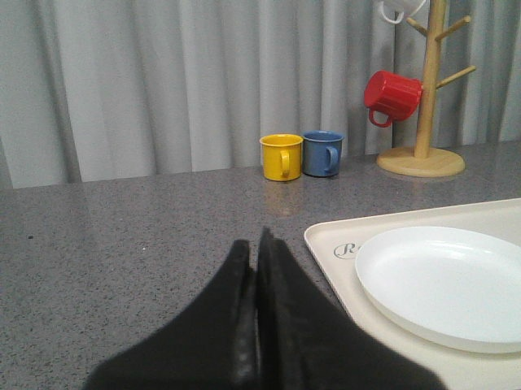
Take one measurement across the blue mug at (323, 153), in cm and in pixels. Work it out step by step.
Physical size ≈ 6.6 cm
Opposite edges: (303, 153), (340, 153)
Apparent size = 340 - 303 = 37 px
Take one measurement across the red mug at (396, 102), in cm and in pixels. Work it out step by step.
Physical size ≈ 9.0 cm
Opposite edges: (365, 94), (416, 107)
Apparent size = √((416 - 365)² + (107 - 94)²) = 53 px
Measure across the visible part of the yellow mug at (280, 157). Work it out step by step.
Physical size ≈ 6.5 cm
Opposite edges: (263, 157), (300, 157)
Apparent size = 300 - 263 = 37 px
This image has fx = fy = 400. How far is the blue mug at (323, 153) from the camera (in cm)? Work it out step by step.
Depth = focal length × physical size / apparent size = 400 × 6.6 / 37 = 71.4 cm
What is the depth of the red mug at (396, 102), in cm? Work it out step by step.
Depth = focal length × physical size / apparent size = 400 × 9.0 / 53 = 67.9 cm
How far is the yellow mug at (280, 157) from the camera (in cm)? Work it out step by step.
Depth = focal length × physical size / apparent size = 400 × 6.5 / 37 = 70.3 cm
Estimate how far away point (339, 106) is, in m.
0.77
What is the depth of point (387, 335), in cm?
33.5
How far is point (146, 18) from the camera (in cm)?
68.1
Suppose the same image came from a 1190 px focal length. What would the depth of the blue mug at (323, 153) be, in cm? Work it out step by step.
Depth = focal length × physical size / apparent size = 1190 × 6.6 / 37 = 212.3 cm
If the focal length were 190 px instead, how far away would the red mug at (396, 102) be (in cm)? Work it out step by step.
Depth = focal length × physical size / apparent size = 190 × 9.0 / 53 = 32.3 cm
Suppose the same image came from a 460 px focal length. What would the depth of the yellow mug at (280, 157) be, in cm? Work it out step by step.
Depth = focal length × physical size / apparent size = 460 × 6.5 / 37 = 80.8 cm
